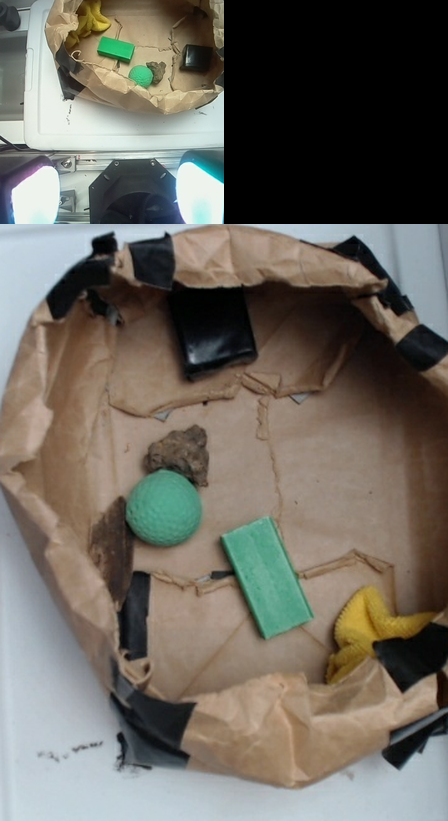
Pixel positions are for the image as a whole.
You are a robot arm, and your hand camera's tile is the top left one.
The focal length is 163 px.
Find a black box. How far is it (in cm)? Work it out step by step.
Location: (196, 56)
Opposite edges: (182, 56), (210, 60)
Apparent size = sqrt((210 - 182)^2 + (60 - 56)^2) = 28 px
Actual size: about 4.8 cm
Depth = focal length * actual size / apparent size = 163 * 4.8 / 28 = 27.9 cm
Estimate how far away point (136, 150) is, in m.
0.286
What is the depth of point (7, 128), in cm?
30.8
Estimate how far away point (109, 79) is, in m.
0.185
